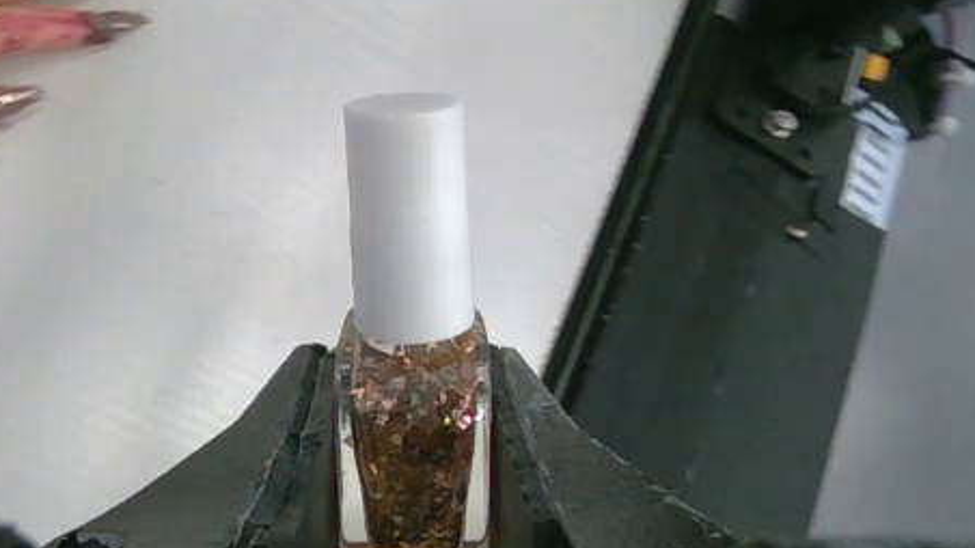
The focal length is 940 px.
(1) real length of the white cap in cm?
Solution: 3.2
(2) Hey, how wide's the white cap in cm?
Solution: 1.5
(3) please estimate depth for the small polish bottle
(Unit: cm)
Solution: 12.3
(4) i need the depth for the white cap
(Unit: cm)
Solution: 11.5
